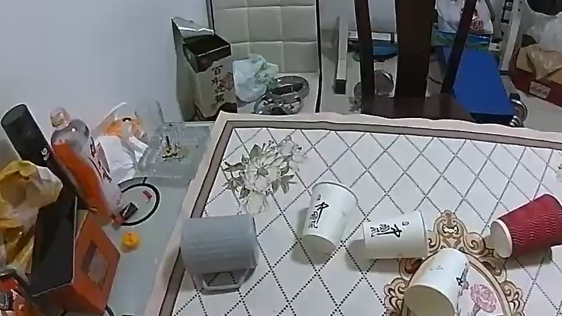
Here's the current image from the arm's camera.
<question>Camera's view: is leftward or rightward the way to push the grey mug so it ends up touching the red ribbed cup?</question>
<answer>Rightward</answer>
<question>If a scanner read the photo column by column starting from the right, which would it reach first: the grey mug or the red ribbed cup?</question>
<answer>The red ribbed cup</answer>
